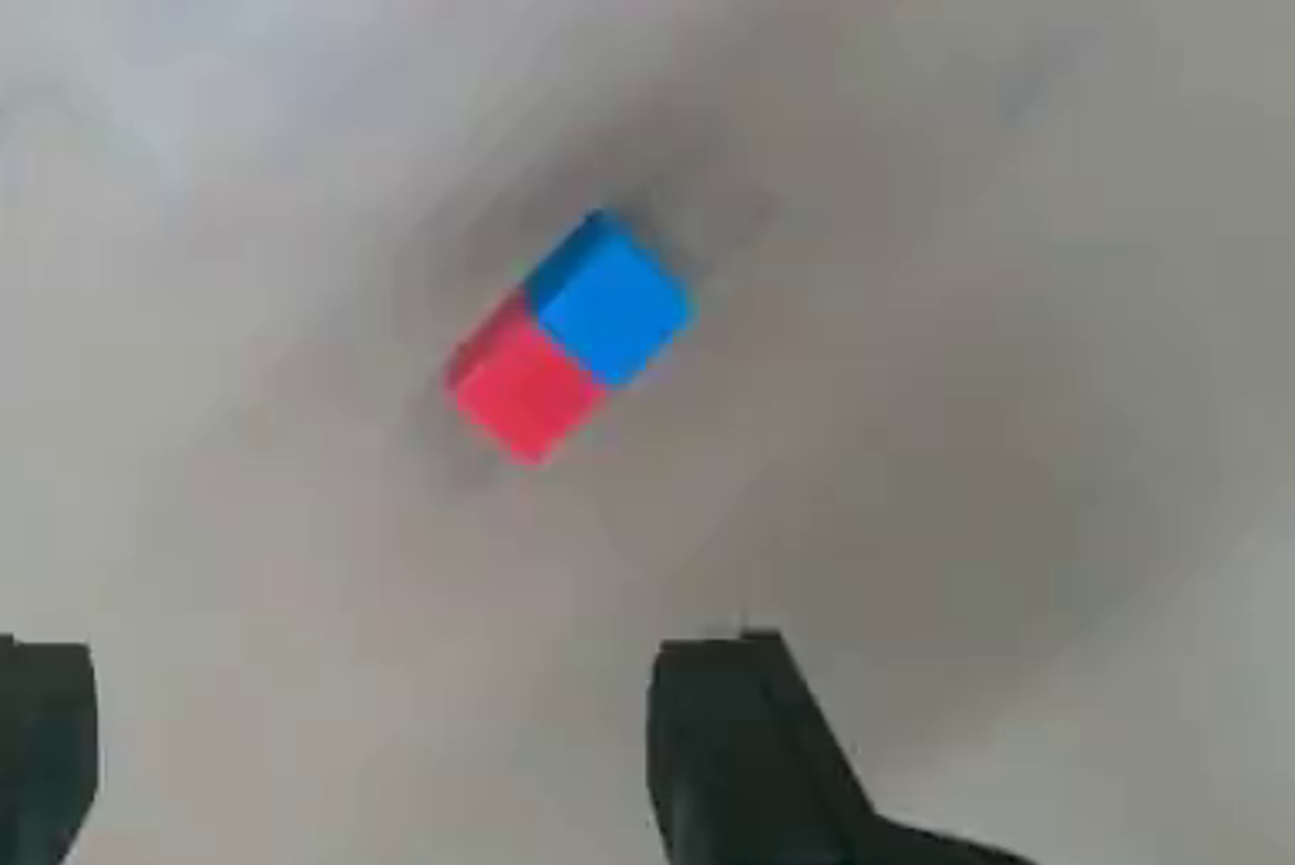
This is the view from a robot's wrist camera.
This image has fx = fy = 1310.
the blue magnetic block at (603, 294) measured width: 0.04 m
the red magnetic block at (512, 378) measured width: 0.04 m
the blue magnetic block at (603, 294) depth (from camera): 0.38 m
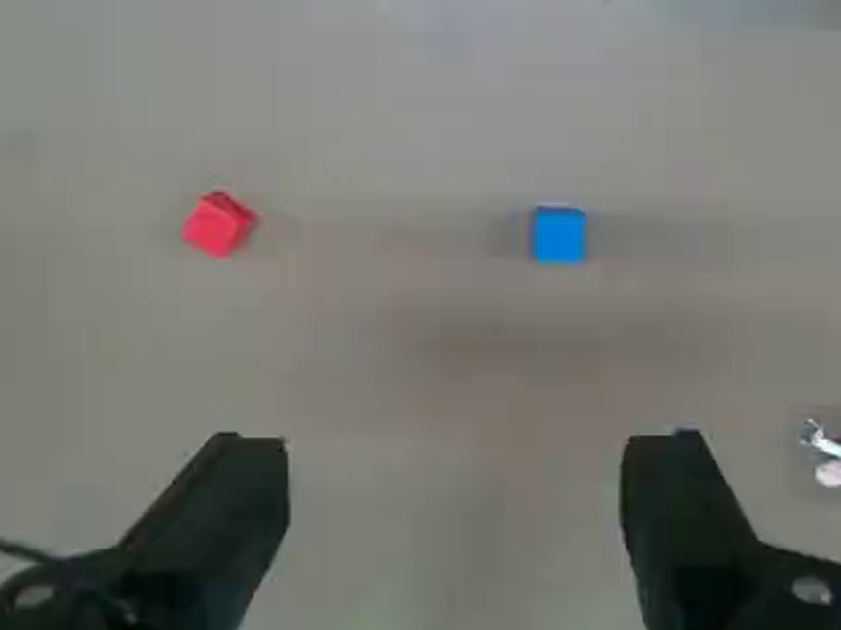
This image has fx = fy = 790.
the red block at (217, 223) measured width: 0.04 m
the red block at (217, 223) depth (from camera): 0.58 m
